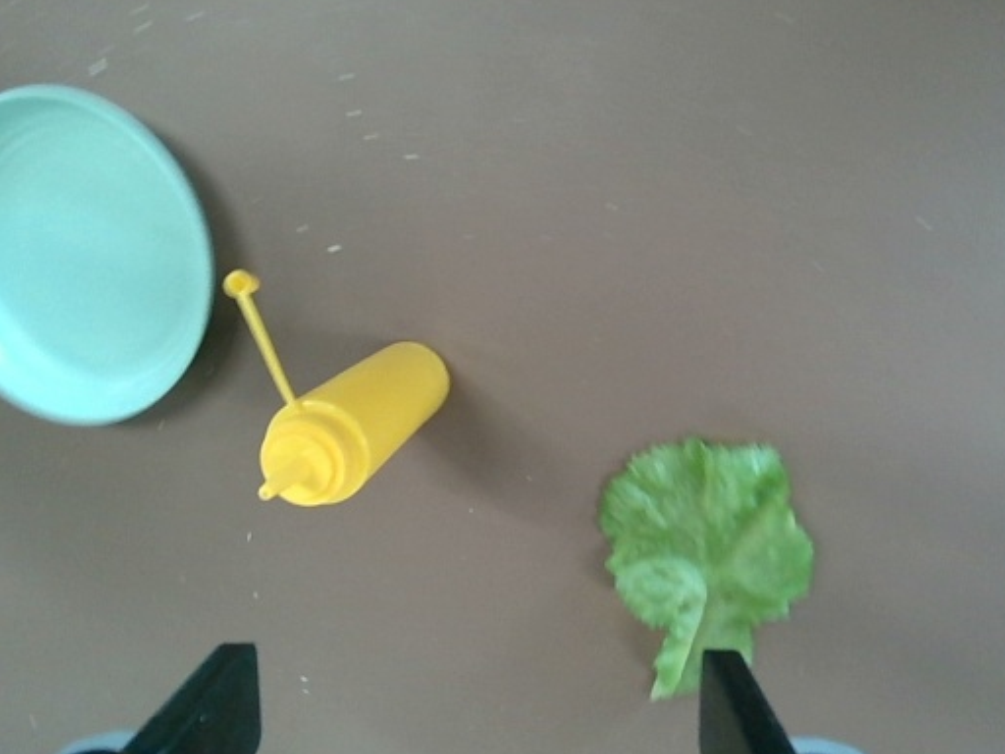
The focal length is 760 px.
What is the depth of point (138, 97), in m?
0.450
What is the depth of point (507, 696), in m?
0.498
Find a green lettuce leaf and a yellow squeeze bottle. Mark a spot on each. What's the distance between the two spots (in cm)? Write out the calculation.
Green lettuce leaf: pixel (713, 554), depth ≈ 43.6 cm
Yellow squeeze bottle: pixel (328, 440), depth ≈ 30.9 cm
Difference in the image plane ≈ 20.0 cm
Depth difference = 43.6 − 30.9 = 12.7 cm
Distance = √(difference in the image plane² + depth difference²) = √(20.0² + 12.7²) = 23.7 cm
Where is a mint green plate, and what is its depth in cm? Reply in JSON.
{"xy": [63, 238], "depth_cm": 47.5}
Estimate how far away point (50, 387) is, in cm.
49.1
